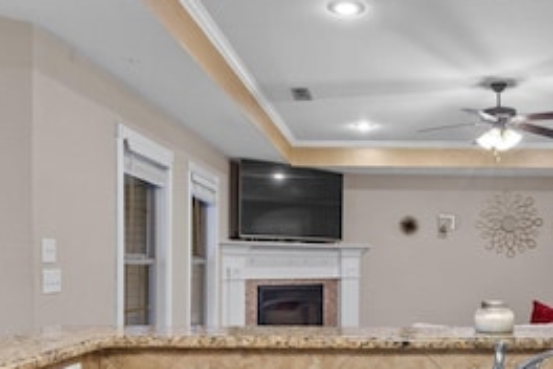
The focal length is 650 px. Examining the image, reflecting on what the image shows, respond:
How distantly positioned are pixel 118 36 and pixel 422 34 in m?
1.50

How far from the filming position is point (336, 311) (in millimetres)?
6678

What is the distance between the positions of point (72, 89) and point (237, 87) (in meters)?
1.14

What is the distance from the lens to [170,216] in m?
4.64

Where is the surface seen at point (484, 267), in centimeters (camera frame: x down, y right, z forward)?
(88, 223, 669)

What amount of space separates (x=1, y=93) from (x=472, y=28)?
2229mm

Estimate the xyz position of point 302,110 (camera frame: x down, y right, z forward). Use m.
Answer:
(-0.57, 0.23, 5.27)

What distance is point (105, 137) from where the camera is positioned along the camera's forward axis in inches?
148

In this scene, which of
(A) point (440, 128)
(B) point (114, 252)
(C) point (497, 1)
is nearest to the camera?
(C) point (497, 1)

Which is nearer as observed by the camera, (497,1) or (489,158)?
(497,1)

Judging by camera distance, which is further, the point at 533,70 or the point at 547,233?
the point at 547,233

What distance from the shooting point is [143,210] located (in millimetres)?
4502

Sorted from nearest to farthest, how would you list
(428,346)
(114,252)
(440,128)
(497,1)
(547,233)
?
(428,346), (497,1), (114,252), (440,128), (547,233)

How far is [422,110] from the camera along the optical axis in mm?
5054

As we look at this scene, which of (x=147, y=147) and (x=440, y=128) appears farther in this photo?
(x=440, y=128)

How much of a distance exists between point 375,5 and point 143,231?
2.19 metres

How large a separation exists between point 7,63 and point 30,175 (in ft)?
1.58

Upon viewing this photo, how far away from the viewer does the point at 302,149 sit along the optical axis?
652cm

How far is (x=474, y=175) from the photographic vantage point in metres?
6.63

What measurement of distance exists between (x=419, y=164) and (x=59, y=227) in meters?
3.90

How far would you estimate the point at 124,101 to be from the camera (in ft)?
13.1

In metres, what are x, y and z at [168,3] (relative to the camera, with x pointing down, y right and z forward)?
(-0.77, -0.44, 3.10)

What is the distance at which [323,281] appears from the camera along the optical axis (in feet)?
21.7
